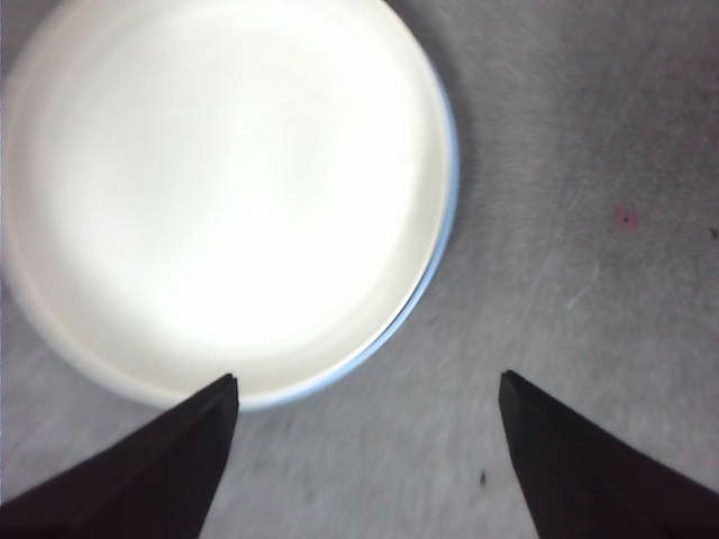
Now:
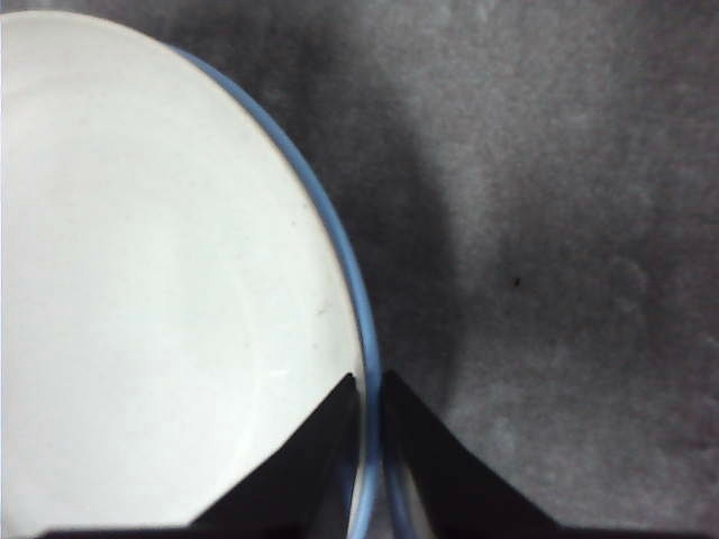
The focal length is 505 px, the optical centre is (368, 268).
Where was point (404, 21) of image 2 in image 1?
out of view
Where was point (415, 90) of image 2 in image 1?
out of view
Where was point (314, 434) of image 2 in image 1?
on the gripper
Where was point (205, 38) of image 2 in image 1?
out of view
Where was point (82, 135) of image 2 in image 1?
out of view
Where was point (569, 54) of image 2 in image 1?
out of view
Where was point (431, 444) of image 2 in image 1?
on the gripper
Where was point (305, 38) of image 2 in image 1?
out of view
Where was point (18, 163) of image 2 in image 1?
out of view
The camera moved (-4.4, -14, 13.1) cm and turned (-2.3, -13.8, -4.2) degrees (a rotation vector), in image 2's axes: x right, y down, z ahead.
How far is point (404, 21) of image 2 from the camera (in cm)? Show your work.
In image 1: out of view, so can't triangulate
Depth ≈ 15.0 cm
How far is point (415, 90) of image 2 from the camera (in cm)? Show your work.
In image 1: out of view, so can't triangulate
Depth ≈ 14.8 cm
